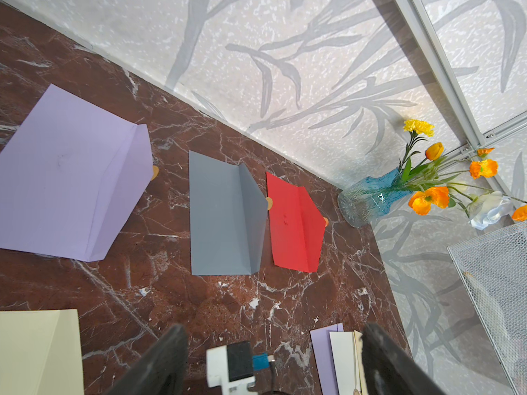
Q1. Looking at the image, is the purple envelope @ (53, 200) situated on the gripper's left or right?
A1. For the purple envelope @ (53, 200), it's left.

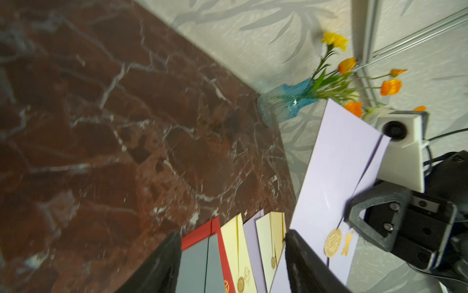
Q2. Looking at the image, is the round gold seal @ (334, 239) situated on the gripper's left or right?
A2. For the round gold seal @ (334, 239), it's right.

